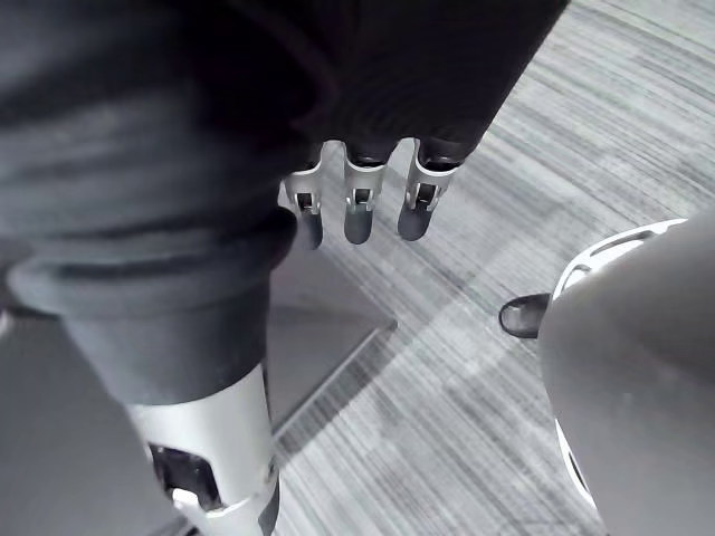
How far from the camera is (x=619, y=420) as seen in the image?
0.492ft

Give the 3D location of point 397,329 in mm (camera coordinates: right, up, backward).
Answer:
(90, -90, -629)

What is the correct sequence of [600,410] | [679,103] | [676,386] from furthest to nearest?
[679,103], [600,410], [676,386]

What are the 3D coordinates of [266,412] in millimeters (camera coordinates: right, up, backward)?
(-22, -34, -87)

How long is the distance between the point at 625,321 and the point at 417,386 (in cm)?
47.8

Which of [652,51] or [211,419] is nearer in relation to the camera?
[211,419]

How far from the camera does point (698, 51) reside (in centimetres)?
48.9

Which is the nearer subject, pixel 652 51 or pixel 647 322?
pixel 647 322

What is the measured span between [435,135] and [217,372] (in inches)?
3.17

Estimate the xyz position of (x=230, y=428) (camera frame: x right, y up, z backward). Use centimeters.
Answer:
(-2.7, -3.3, -7.5)

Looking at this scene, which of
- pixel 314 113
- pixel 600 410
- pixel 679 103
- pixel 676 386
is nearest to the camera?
pixel 314 113

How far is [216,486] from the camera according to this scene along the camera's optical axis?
79mm

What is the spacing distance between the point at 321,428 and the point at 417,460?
0.641 ft

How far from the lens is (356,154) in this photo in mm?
139

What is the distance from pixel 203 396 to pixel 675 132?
71.5cm

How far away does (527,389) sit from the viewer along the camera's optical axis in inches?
20.98

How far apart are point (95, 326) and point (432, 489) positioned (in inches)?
25.64

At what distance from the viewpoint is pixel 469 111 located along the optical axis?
8.3 cm

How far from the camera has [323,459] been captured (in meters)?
0.663

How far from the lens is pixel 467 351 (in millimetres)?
575

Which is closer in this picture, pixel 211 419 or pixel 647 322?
pixel 211 419

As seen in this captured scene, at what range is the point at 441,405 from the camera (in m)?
0.583
